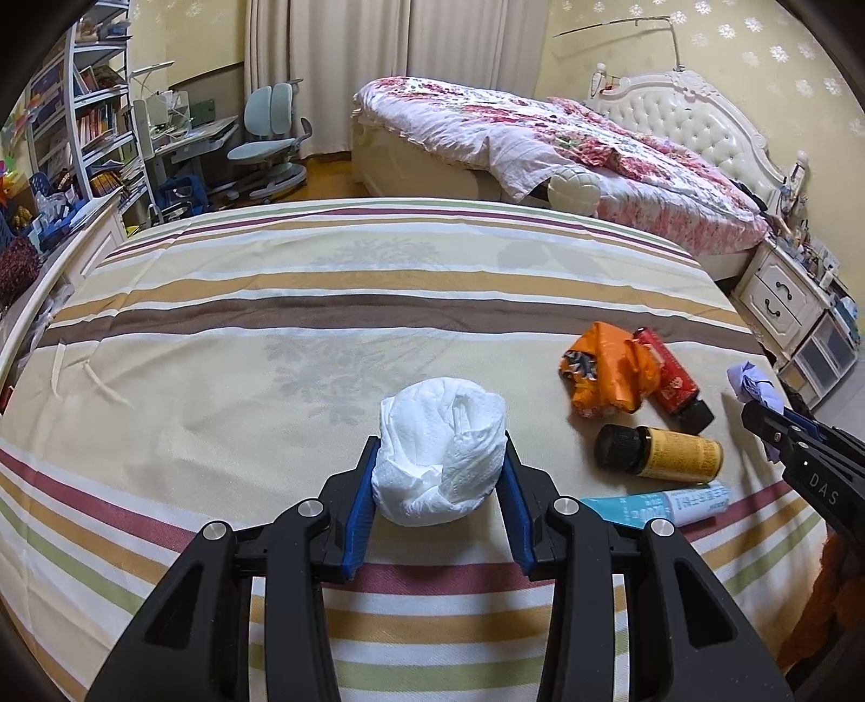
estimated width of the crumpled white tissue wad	0.04 m.
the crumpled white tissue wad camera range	0.09 m.
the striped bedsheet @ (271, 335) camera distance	0.18 m.
